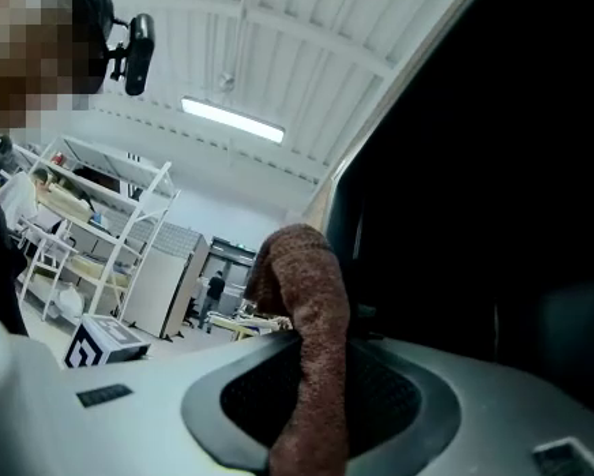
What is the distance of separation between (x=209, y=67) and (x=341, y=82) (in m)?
1.428

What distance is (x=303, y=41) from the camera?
137.9 cm

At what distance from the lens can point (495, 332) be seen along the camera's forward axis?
213 millimetres

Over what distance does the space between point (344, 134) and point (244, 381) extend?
248.5cm

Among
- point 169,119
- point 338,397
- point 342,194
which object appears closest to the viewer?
point 338,397

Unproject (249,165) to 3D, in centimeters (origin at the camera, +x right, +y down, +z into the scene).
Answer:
(-73.2, -109.3, 303.0)

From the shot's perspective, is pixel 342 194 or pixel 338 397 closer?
pixel 338 397

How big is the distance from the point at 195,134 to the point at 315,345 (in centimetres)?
344.2

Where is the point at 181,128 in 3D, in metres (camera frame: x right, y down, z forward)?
(-1.669, -1.514, 2.561)

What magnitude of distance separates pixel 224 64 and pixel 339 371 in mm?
2589

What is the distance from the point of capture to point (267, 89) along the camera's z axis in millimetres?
1895

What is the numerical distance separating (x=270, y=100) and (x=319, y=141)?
29.40 inches

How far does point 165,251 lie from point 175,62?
264.4 centimetres

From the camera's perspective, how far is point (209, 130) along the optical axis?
2569 millimetres

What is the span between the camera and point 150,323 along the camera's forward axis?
8.770ft

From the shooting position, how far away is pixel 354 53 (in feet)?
4.091

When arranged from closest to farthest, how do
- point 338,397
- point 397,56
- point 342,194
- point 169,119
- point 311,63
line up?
point 338,397 → point 342,194 → point 397,56 → point 311,63 → point 169,119

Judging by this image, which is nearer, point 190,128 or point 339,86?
point 339,86

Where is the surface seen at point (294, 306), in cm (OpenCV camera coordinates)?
(-0.1, 3.4, 10.0)

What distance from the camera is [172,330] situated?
299.7cm

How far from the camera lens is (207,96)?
6.890 ft

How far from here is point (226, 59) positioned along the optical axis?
65.13 inches
